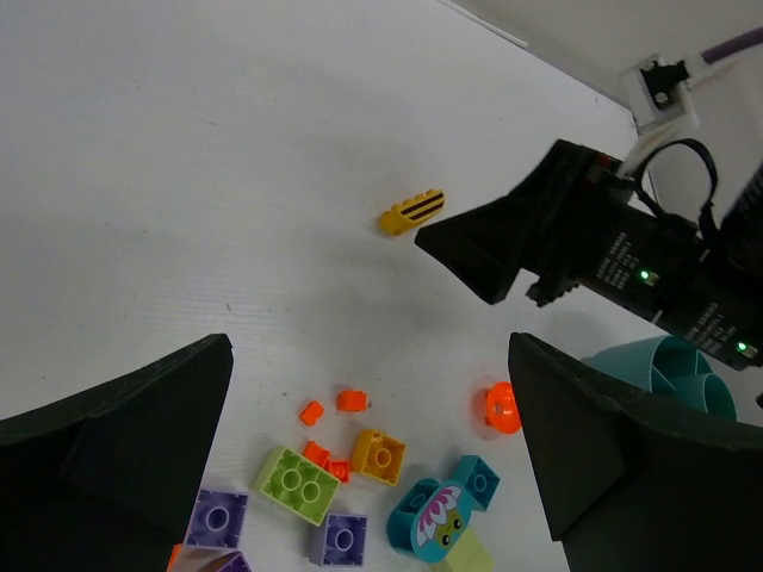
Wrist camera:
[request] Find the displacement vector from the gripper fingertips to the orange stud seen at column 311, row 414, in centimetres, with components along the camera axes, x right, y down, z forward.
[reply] (-4.7, 7.1, 18.5)
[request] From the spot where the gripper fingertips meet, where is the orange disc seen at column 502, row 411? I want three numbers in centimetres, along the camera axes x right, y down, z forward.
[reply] (11.2, 9.1, 27.1)
